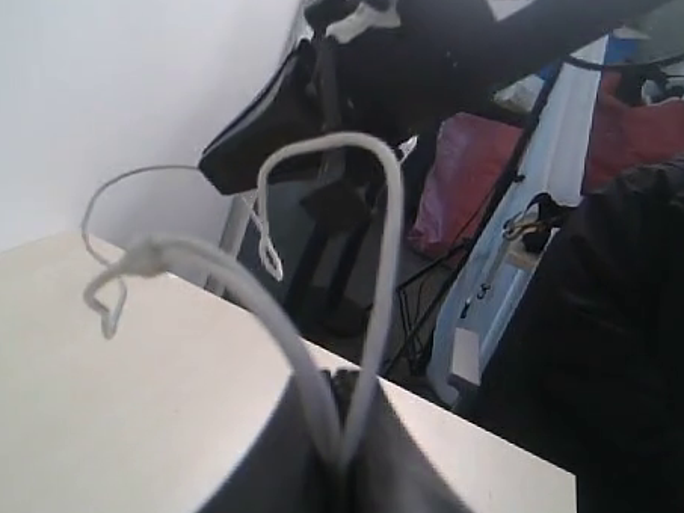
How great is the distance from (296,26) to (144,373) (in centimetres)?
83.8

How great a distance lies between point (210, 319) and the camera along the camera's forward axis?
91.7 cm

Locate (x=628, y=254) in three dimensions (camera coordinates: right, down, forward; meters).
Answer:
(0.400, -0.004, 1.048)

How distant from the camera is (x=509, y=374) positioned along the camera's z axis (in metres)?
1.130

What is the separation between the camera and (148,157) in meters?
1.108

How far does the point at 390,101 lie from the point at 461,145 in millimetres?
3339

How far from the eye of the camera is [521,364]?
1.112 meters

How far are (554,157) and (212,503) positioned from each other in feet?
7.478

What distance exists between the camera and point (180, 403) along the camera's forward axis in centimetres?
74.3

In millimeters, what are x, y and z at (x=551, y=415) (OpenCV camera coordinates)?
(295, 223, 1065)

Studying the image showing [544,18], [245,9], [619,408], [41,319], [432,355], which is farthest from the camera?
[432,355]

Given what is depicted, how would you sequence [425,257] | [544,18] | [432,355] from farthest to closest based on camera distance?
[425,257]
[432,355]
[544,18]

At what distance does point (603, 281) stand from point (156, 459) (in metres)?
0.672

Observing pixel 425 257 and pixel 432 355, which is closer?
pixel 432 355

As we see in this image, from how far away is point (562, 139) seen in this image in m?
2.250

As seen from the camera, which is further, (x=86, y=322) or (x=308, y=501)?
(x=86, y=322)

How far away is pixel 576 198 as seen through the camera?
2.231 metres

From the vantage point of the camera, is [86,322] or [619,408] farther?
[619,408]

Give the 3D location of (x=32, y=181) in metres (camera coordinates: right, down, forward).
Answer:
(-0.367, -0.089, 0.877)

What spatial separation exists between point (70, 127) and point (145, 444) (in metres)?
0.423

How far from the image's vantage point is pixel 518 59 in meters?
0.323

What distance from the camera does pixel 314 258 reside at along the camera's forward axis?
8.538 ft

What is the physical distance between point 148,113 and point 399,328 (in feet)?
6.319
